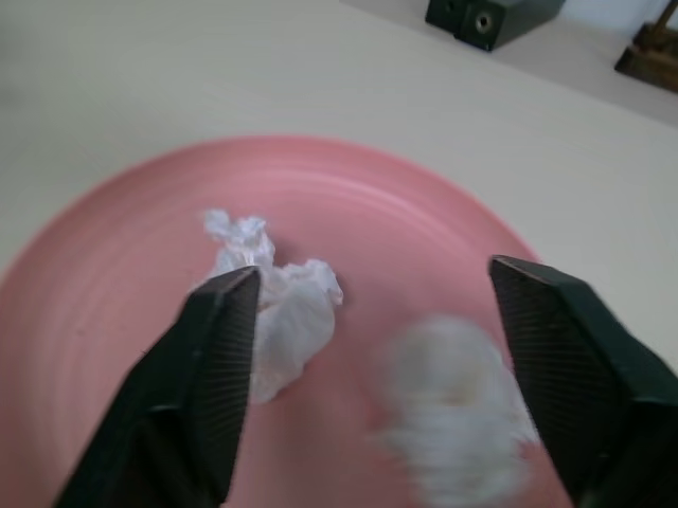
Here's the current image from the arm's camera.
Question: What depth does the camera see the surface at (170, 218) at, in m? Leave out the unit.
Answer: 0.181

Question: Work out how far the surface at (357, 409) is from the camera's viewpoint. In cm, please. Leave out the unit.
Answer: 13.9

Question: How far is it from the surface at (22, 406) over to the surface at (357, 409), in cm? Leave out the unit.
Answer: 10.5

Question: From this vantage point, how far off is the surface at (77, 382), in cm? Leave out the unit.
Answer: 13.9

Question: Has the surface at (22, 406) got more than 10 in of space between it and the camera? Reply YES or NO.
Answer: NO

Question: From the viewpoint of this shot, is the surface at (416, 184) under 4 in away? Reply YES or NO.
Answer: NO

